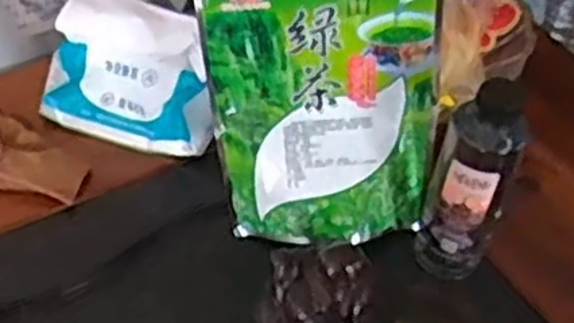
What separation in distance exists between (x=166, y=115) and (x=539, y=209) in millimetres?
327

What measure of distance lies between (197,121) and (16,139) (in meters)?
0.16

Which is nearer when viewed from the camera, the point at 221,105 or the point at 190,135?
the point at 221,105

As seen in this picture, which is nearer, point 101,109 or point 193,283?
point 193,283

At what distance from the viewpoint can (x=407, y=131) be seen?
708 mm

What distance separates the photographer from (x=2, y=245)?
72.0 cm

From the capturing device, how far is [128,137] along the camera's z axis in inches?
30.93

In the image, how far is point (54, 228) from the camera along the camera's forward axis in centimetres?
73.8

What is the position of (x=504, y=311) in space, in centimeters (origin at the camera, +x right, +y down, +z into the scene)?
(16.5, 11.5, 69.4)

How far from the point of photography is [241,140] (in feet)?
2.31

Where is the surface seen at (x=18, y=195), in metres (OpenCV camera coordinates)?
(-0.224, 0.029, 0.733)

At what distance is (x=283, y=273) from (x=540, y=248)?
236mm

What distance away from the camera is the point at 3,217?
72.7 cm

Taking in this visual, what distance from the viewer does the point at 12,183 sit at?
0.73 m

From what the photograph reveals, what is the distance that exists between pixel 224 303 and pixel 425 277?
0.526 feet

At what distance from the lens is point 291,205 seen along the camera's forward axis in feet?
2.31

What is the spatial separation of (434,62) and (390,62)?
0.106ft

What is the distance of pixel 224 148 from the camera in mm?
716

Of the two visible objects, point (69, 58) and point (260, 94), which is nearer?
point (260, 94)

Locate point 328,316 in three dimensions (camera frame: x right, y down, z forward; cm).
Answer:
(2.8, 10.8, 62.4)

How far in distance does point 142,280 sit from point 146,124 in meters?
0.15
